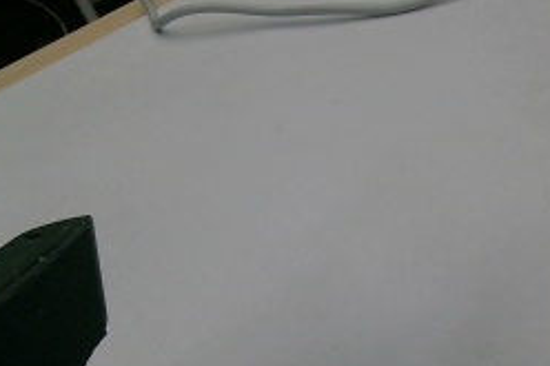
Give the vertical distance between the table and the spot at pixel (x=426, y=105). about 0.0cm
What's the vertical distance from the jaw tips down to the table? about 8.1cm
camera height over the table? about 16.9cm
